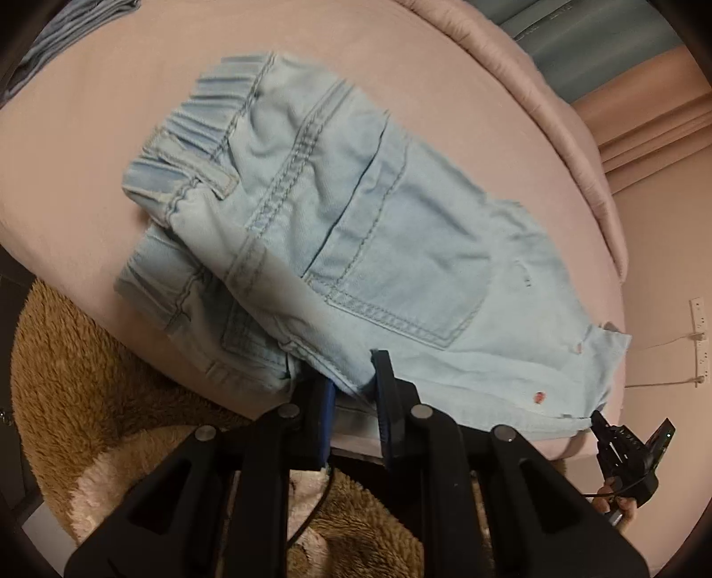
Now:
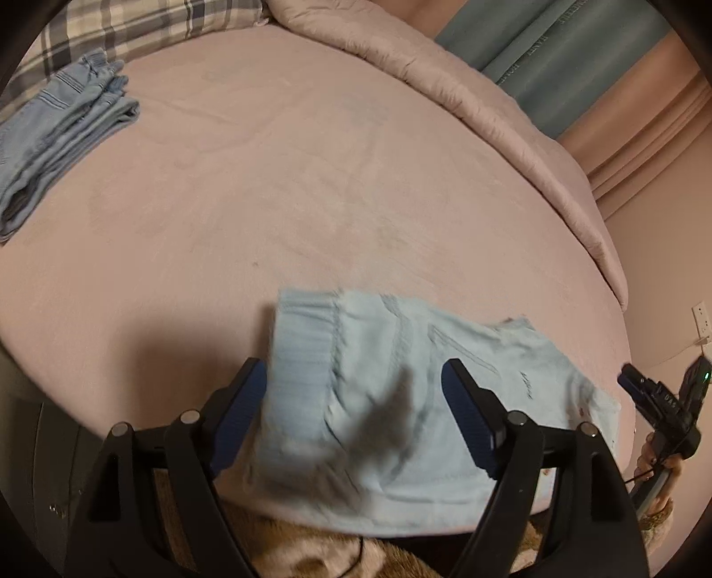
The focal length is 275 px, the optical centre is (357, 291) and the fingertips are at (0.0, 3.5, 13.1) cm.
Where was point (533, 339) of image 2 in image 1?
[529, 221]
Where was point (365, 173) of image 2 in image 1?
[350, 47]
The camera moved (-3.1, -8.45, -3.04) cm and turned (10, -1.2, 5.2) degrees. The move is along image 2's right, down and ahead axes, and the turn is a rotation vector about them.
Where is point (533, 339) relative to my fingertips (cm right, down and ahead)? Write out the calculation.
Same point in image 1: (529, 221)
Lens distortion: too large to triangulate
Estimated depth: about 23.6 cm
Right of the camera: about 18.0 cm
Down from the camera: about 4.8 cm
From the fingertips = (right, down, depth) - fingertips = (18.0, 4.8, 23.6) - (0.0, 3.5, 13.1) = (18.0, 1.3, 10.5) cm
Would the fingertips close on that exact spot? no
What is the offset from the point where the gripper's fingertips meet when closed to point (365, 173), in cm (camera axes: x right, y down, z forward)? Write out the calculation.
Same point in image 1: (350, 47)
Lens distortion: too large to triangulate
Estimated depth: about 26.2 cm
Right of the camera: about 0.8 cm
Down from the camera: about -12.1 cm
From the fingertips = (right, down, depth) - fingertips = (0.8, -12.1, 26.2) - (0.0, 3.5, 13.1) = (0.8, -15.6, 13.1) cm
Would the fingertips close on that exact spot? no
